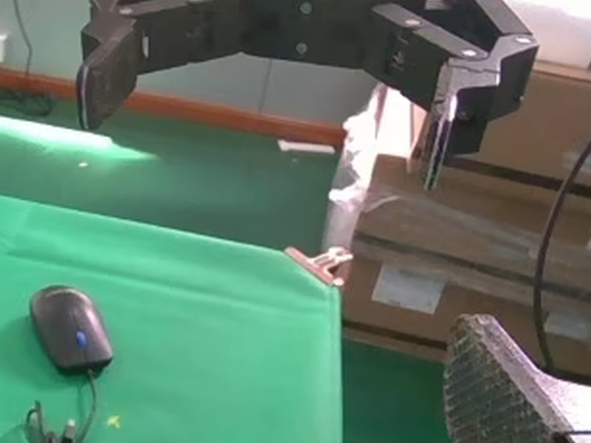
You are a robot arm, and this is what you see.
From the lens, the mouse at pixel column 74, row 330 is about 69 cm away.
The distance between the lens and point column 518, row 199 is 184 cm.
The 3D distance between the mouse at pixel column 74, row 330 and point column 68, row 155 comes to 209 cm.
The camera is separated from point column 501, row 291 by 195 cm.
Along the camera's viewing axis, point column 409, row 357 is 204 cm out.
